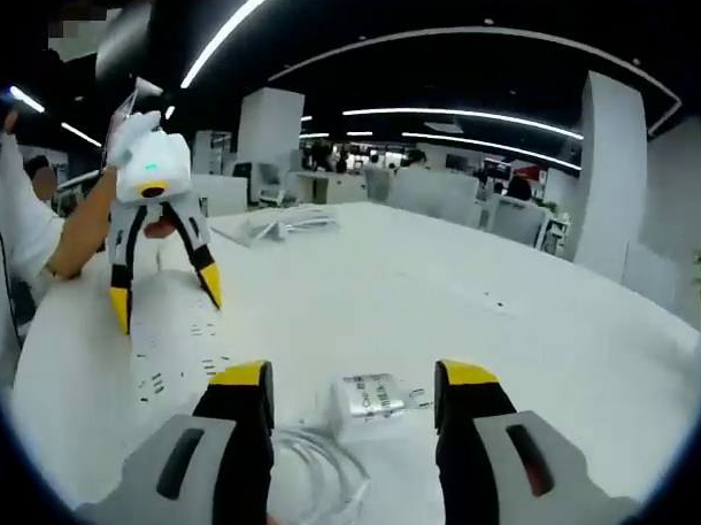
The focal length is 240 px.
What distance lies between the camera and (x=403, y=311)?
27.3cm

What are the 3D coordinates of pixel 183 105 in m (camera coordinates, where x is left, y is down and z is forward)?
(3.694, -3.454, 3.542)

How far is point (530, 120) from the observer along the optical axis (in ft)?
9.715

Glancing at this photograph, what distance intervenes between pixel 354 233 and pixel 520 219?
1520mm

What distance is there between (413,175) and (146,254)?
45.55 inches

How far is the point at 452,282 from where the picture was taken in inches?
14.30

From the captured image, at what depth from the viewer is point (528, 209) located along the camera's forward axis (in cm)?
137.5

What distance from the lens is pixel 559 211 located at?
128.89 inches

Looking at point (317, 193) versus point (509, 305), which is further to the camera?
point (317, 193)

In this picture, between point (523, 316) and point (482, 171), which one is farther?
point (482, 171)

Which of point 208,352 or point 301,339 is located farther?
point 301,339

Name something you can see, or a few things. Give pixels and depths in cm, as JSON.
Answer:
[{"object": "charger", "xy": [375, 396], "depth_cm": 11.9}]

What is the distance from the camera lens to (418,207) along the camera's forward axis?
115.1cm

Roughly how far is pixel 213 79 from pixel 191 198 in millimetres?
5117

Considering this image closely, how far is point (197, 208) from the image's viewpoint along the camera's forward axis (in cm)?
21.7

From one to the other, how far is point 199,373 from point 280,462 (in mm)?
96

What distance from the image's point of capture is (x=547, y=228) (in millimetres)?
1315

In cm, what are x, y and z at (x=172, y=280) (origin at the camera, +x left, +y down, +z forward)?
(21.8, 2.3, 24.0)
